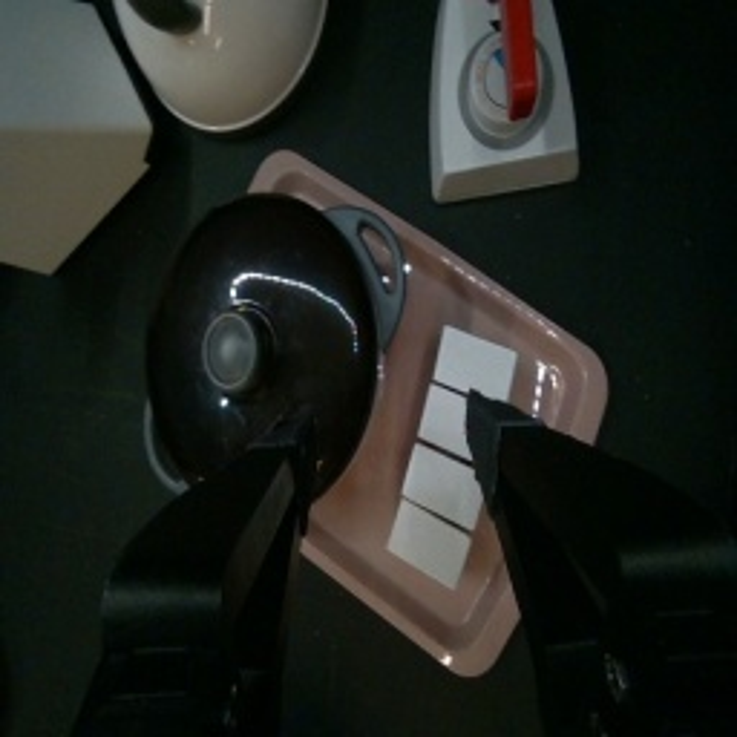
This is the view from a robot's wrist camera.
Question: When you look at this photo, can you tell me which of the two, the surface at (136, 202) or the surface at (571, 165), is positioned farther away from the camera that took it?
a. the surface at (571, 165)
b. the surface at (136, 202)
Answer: b.

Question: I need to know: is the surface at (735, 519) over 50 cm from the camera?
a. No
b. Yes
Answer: a.

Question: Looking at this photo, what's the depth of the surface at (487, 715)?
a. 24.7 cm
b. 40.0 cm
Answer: a.

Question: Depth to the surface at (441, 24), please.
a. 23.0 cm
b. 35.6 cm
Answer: a.

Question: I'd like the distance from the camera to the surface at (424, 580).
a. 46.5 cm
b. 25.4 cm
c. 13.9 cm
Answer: b.

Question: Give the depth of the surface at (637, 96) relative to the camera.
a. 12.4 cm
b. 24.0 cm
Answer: b.

